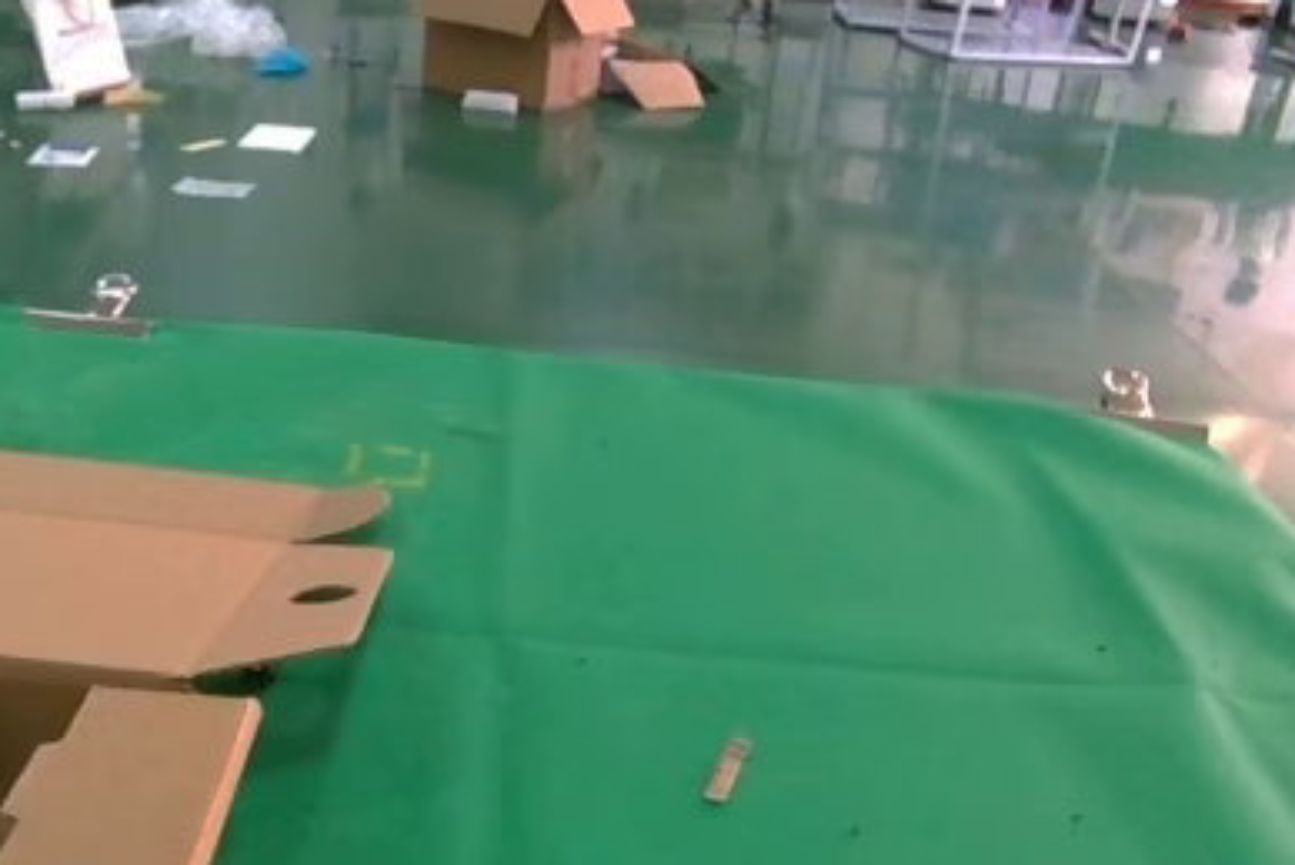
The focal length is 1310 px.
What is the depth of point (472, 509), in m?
0.60
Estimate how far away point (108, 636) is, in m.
0.42
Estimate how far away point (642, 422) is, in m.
0.69
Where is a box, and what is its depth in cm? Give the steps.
Pixel: (519, 38)
Edges: (425, 34), (605, 49)
Apparent size = sqrt((605 - 425)^2 + (49 - 34)^2) = 181 px
Physical size: about 56.8 cm
Distance = focal length * physical size / apparent size = 1310 * 56.8 / 181 = 411.1 cm
